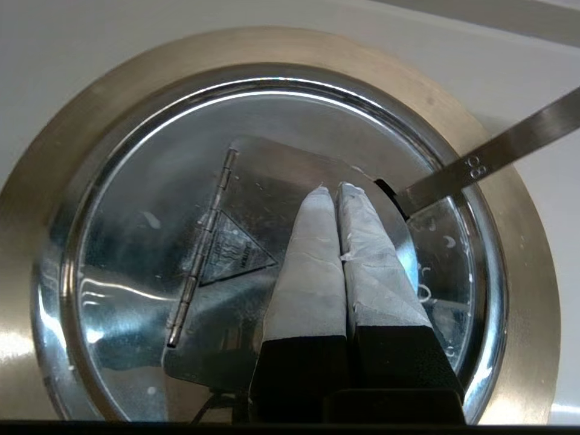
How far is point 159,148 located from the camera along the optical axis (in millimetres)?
217

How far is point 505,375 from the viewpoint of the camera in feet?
0.66

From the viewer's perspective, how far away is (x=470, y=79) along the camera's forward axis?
0.890 ft

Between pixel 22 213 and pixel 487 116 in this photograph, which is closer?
pixel 22 213

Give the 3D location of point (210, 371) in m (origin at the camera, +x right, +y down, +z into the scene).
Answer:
(-0.037, 0.073, 0.185)

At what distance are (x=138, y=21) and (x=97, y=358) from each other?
20.5cm

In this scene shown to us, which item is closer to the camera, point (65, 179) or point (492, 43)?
point (65, 179)

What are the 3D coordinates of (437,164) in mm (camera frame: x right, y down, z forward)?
(89, -32, 235)

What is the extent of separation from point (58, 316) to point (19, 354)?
0.070 ft

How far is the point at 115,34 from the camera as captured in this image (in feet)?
0.82

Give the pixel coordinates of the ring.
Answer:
(14,254)

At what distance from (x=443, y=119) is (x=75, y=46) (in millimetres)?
233

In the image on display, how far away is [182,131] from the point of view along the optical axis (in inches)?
8.78

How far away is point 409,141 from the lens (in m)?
0.24

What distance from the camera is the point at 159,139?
219mm

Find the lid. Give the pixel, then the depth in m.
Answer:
[142,241], 0.202 m

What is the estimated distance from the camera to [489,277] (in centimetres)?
21.8

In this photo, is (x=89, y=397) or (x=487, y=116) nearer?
(x=89, y=397)

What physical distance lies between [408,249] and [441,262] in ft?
0.07
